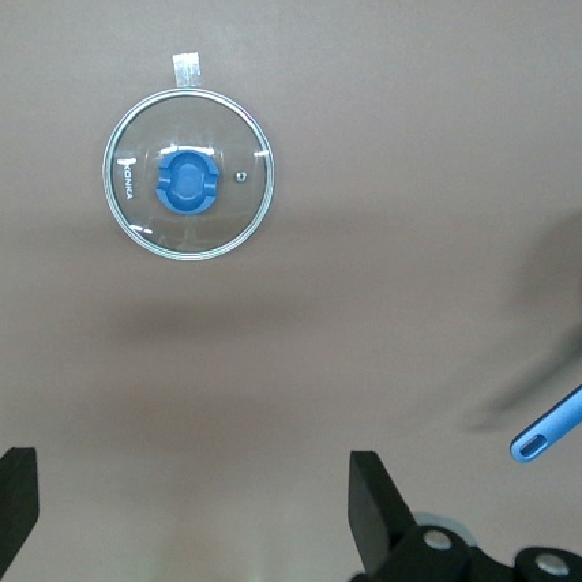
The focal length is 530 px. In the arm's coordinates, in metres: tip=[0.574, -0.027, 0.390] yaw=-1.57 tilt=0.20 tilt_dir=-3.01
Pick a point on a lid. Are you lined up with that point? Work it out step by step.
Lid: pixel (187, 158)
Where the gripper would land: (208, 213)
Error right in the image ~ -0.017 m
Error up in the image ~ 0.059 m
Image right, in the arm's axes = (cos(yaw), sin(yaw)) = (cos(-1.57), sin(-1.57)) = (0.001, -1.000)
Image up, in the arm's axes = (-sin(yaw), cos(yaw)) = (1.000, 0.001)
Move = error right * image right + error up * image up = -0.017 * (0.001, -1.000) + 0.059 * (1.000, 0.001) = (0.059, 0.017) m
New position = tip + move = (0.574, -0.027) + (0.059, 0.017) = (0.633, -0.010) m
Distance to move = sqrt(0.059**2 + 0.017**2) = 0.061 m
Lined up (within 0.02 m)? 0.061 >= 0.02, so no
